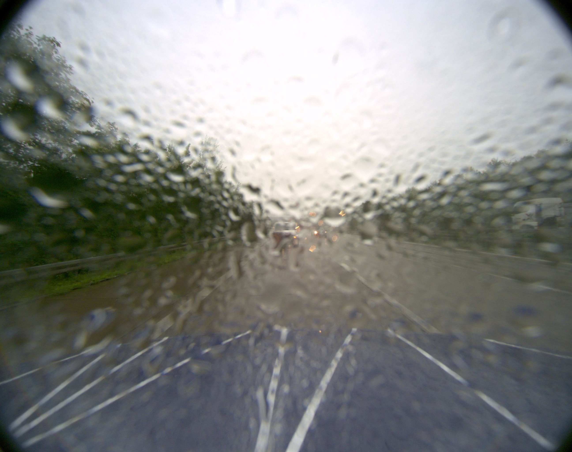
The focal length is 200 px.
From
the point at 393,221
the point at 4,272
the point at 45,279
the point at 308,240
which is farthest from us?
the point at 393,221

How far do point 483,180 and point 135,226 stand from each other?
59.4m

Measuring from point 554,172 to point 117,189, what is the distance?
49.6 metres

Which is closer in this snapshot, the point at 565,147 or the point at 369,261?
the point at 369,261

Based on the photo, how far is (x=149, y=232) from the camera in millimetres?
13744

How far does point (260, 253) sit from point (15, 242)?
9.71 meters

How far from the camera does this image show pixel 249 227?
52109 millimetres

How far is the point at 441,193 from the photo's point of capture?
163ft

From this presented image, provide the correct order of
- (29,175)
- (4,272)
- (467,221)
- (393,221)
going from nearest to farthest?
(4,272) < (29,175) < (467,221) < (393,221)

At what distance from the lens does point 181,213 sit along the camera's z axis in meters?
18.1

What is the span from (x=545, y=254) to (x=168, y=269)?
15.8m

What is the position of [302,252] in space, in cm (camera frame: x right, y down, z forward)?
(90, 144, 1187)

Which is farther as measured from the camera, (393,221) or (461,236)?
(393,221)

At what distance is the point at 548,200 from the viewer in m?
17.6

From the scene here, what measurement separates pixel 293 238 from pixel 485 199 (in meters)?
45.9

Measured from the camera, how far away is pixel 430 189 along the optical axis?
52.7m

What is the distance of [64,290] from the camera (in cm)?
529

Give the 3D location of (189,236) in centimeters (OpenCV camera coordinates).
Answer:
(-936, 78, 1932)

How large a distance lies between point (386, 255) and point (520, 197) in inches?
1524

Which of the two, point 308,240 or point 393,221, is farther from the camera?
point 393,221

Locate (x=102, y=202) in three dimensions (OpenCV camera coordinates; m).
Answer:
(-9.57, -1.36, 10.42)

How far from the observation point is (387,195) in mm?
75263

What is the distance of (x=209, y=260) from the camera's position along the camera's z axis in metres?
10.6
